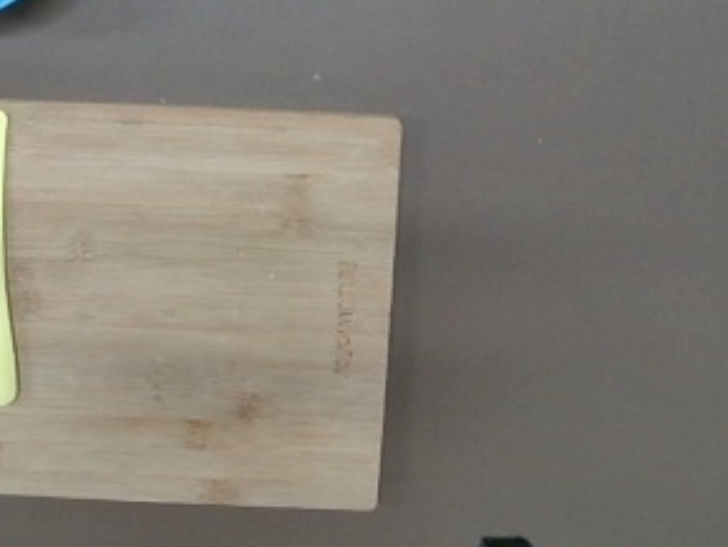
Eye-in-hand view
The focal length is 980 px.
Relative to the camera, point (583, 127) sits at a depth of 573 millimeters.
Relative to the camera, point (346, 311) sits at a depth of 575 millimeters.
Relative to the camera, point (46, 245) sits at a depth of 546 millimeters.
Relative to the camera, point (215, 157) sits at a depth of 544 millimeters.
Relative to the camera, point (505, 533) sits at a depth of 631 millimeters.
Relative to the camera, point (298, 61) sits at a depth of 548 millimeters.
